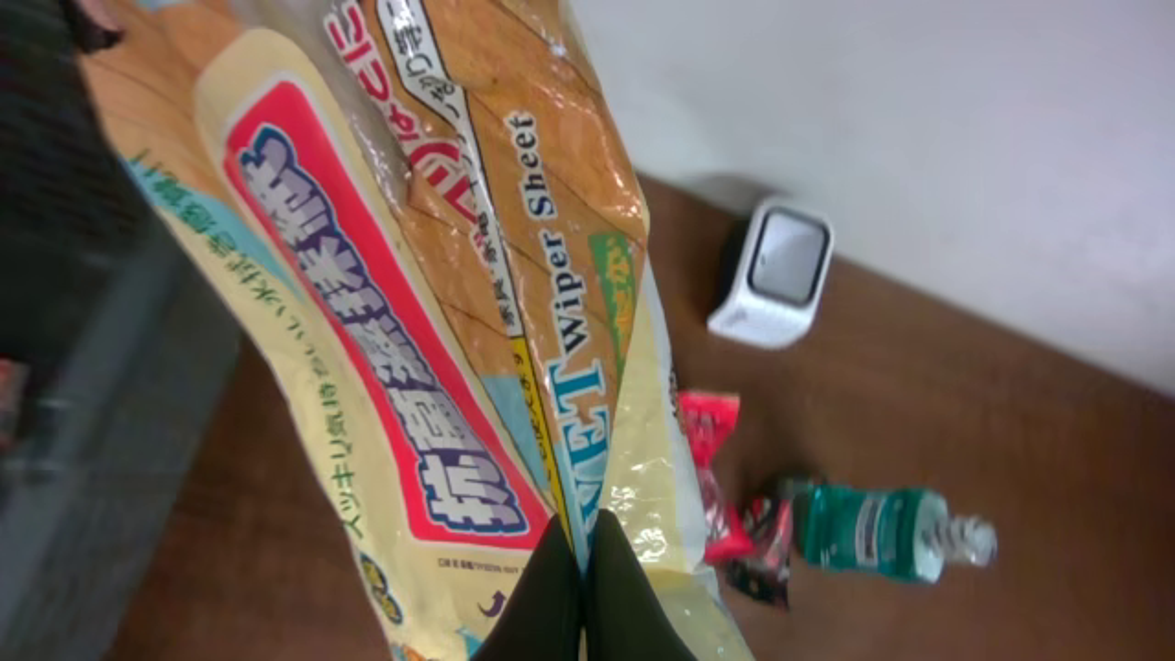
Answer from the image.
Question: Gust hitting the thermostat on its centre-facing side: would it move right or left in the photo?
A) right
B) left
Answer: A) right

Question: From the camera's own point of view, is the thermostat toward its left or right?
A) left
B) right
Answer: B) right

